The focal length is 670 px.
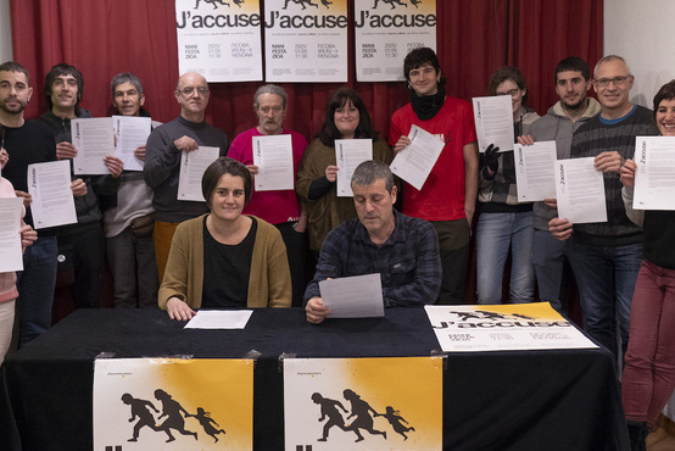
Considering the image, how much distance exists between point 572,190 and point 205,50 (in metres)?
2.39

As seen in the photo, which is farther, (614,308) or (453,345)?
(614,308)

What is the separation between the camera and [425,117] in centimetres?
399

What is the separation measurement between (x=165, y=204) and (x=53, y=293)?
0.79 m

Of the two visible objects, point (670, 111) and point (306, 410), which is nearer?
point (306, 410)

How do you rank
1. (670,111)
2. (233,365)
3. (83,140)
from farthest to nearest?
(83,140)
(670,111)
(233,365)

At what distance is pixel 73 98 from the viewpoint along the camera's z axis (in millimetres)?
3823

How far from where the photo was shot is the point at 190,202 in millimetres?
3897

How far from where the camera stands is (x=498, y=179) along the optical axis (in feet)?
13.1

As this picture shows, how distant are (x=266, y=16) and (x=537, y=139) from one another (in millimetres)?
1872

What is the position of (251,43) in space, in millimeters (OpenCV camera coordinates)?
(-556, -1177, 4330)

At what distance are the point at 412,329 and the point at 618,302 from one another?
1.73 metres

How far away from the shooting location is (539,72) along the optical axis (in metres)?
4.43

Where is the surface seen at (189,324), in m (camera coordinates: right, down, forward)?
(-0.57, 0.38, 2.56)

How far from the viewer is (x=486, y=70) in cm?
450

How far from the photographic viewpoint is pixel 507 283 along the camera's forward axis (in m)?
4.54

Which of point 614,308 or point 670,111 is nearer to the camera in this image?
point 670,111

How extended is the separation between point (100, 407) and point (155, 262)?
6.64 feet

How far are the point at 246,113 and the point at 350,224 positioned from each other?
1.82 meters

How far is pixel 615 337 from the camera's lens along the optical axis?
391cm

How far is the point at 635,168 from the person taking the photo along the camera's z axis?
315cm

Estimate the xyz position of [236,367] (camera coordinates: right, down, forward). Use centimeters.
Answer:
(-32, 46, 215)

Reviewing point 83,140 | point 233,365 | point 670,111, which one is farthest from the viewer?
point 83,140
